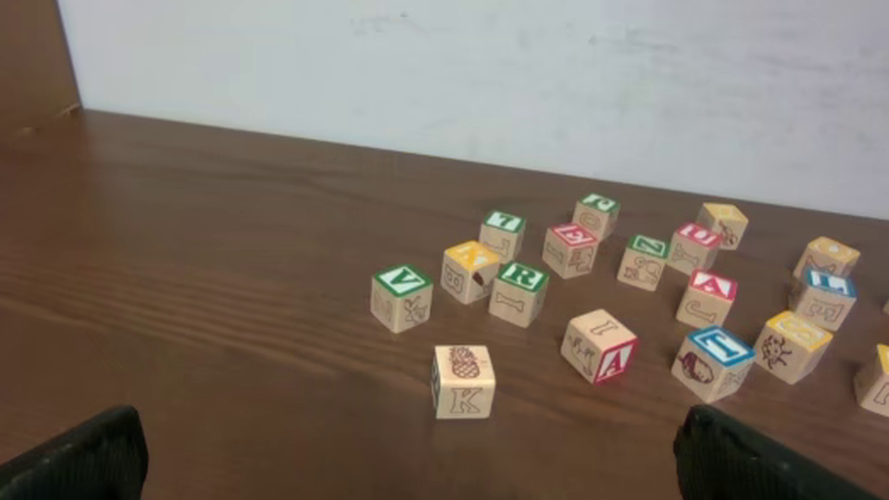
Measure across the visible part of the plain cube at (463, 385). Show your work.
Actual size ≈ 4.0 cm
Edge pixels: (463, 346), (463, 419)
Size in pixels = 419 - 346 = 73 px
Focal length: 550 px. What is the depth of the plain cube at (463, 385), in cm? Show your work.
Distance = focal length * actual size / size in pixels = 550 * 4.0 / 73 = 30.1 cm
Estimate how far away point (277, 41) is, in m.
0.599
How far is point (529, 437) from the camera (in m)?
0.302
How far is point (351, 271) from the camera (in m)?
0.425
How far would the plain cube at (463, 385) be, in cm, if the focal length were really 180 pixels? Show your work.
Distance = focal length * actual size / size in pixels = 180 * 4.0 / 73 = 9.9 cm
